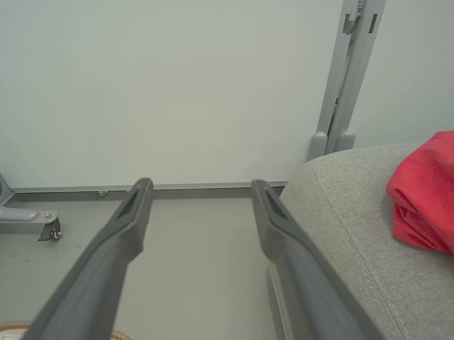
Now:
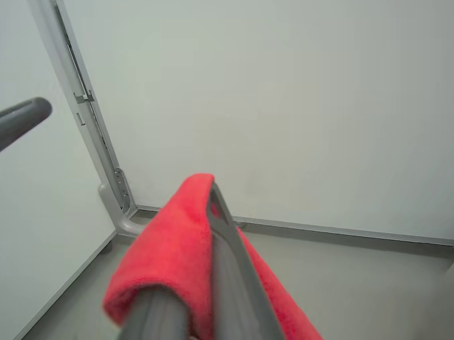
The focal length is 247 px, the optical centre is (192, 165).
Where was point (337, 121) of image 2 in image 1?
[195, 84]
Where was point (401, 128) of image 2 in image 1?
[247, 89]
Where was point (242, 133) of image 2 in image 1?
[112, 99]
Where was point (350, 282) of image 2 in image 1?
[222, 228]
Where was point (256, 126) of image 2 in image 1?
[125, 91]
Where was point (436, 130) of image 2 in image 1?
[272, 90]
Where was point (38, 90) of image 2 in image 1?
out of view
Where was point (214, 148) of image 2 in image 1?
[87, 117]
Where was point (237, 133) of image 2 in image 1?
[107, 99]
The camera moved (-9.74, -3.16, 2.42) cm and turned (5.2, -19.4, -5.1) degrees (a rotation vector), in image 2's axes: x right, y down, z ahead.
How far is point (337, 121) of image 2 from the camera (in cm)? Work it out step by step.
In image 1: (195, 84)
Lens distortion: small
Corrected for the turn = (195, 84) rotated by (-5.2, 19.4, 5.1) degrees = (288, 108)
Disparity in x = 288 - 337 = -49 px
Pixels from centre = 288 - 192 = 96 px
Depth = (focal length * move right - pixels from centre * move ahead) / disparity = (247 * (-9.74) - 96 * 2.42) / (-49) = (-2405.78 - 232.32) / (-49) = -2638.1 / (-49) = 53.8 cm
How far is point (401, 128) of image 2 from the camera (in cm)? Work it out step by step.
In image 1: (247, 89)
Lens distortion: too large to triangulate
Depth by eye: about 49.0 cm
